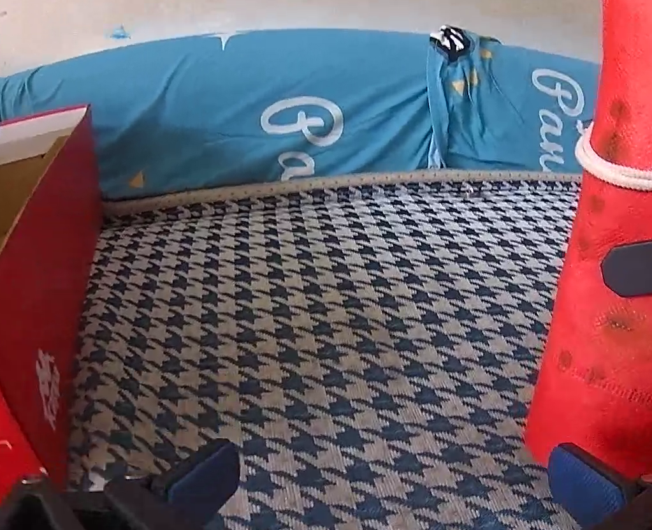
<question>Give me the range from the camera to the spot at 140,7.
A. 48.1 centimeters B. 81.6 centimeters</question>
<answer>A</answer>
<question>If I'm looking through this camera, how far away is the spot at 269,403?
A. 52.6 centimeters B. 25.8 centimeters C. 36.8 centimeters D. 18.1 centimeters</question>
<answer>B</answer>
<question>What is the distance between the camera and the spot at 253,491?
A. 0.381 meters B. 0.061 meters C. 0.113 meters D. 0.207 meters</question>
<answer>D</answer>
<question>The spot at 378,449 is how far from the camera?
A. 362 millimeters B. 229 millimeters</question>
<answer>B</answer>
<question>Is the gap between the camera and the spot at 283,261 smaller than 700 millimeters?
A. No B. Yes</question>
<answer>B</answer>
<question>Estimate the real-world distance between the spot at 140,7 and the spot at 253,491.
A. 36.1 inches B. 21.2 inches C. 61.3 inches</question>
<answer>B</answer>
